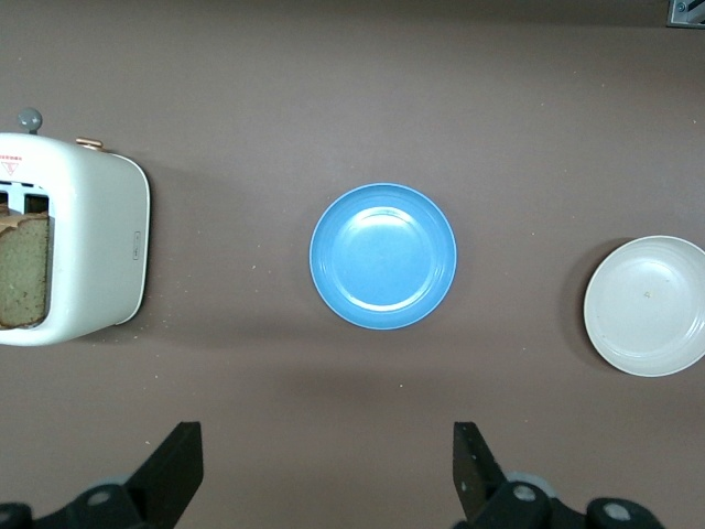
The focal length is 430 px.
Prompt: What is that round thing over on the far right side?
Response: A white plate

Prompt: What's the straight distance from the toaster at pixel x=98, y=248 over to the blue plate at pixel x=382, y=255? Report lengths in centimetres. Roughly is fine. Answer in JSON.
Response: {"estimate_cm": 35}

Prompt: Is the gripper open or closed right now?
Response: It's open

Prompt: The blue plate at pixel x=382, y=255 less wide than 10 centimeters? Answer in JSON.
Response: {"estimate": false}

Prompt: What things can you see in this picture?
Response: There's a toaster with bread in it, a blue plate, a white plate, two black gripper fingers and a bit of metal in the top corner.

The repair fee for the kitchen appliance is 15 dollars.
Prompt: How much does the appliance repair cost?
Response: The repair costs 15 dollars.

